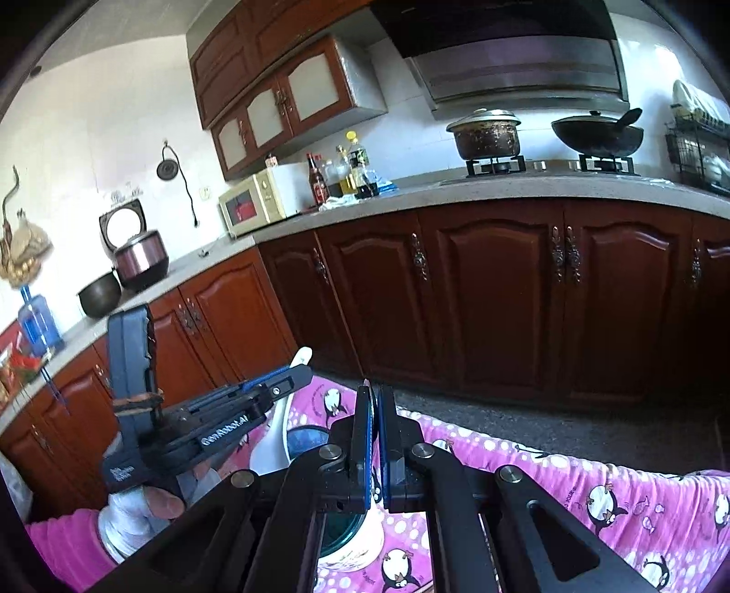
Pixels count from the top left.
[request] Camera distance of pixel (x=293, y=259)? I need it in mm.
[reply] It's 1100 mm away.
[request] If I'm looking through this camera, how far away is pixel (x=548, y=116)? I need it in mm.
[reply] It's 701 mm away.
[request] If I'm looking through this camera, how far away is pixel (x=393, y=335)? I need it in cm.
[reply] Estimated at 103.4 cm.
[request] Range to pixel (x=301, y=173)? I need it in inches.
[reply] Roughly 52.3 in.
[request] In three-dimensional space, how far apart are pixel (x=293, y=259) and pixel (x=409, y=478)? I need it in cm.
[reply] Close to 111.9 cm.
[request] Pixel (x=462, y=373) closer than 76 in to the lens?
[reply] Yes.
